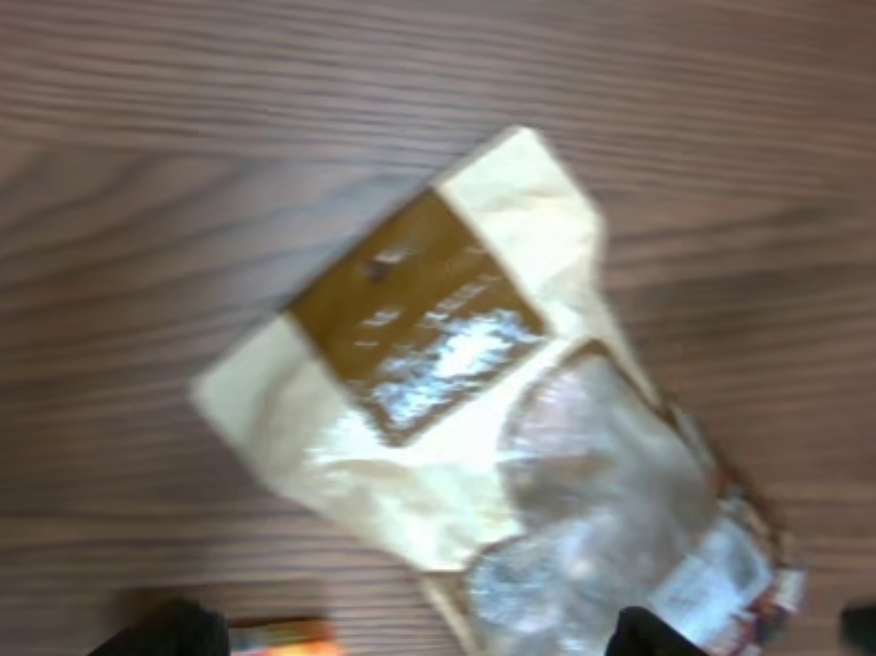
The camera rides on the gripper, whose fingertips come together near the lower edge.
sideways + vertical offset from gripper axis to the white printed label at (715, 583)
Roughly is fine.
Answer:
5 inches right, then 4 inches down.
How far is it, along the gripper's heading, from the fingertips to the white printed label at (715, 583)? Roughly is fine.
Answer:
About 5 inches.
